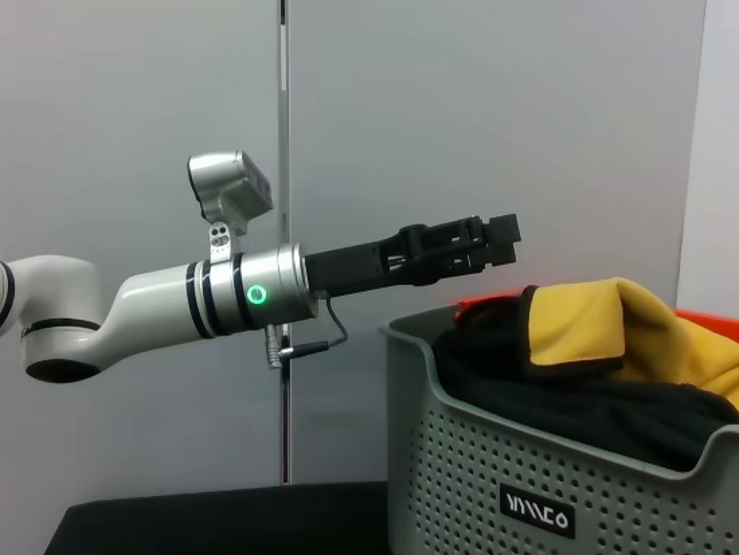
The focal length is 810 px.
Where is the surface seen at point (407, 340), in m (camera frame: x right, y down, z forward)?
(0.028, 0.047, 0.602)

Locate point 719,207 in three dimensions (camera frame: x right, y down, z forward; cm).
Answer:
(34.7, -6.9, 81.3)

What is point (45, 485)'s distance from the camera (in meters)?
0.734

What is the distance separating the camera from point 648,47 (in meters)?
0.801

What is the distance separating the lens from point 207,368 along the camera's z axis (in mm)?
743

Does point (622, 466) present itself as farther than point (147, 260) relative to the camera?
No

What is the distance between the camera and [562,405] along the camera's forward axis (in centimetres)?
51.4

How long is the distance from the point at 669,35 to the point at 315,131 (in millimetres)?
369

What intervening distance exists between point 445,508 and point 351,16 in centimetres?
41.8

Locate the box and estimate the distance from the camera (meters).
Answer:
(574, 480), 0.488 meters

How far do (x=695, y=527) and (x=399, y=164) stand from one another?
41.6cm

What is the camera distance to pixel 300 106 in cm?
71.5

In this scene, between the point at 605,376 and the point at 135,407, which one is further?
the point at 135,407

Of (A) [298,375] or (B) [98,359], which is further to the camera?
(A) [298,375]

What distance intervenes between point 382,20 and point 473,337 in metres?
0.304

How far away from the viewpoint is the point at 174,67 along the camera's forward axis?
0.682 meters

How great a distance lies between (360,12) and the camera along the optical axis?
71.2cm

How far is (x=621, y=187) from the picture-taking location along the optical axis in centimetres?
82.4

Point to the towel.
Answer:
(601,331)
